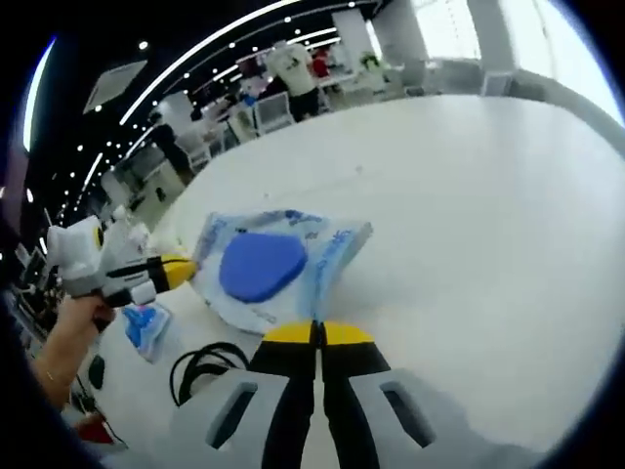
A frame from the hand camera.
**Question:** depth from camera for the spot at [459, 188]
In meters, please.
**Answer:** Depth: 0.258m.

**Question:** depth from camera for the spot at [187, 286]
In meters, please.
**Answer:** Depth: 0.301m.

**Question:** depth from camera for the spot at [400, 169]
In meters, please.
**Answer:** Depth: 0.338m.

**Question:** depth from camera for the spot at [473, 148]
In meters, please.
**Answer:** Depth: 0.319m.

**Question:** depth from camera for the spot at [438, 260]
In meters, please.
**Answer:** Depth: 0.197m.

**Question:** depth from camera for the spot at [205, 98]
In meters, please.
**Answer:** Depth: 2.461m.

